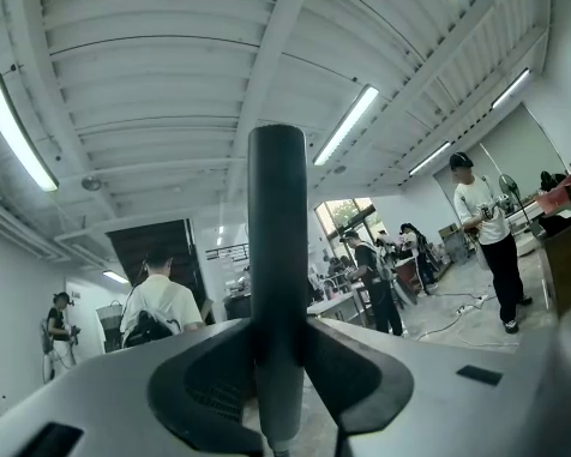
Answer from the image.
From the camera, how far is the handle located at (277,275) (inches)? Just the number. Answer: 4.4
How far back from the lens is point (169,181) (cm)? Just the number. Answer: 312.1
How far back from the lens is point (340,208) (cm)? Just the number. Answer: 762.3
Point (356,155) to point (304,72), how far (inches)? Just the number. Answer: 106.6
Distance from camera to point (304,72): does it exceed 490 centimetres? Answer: No
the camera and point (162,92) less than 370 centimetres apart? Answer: Yes
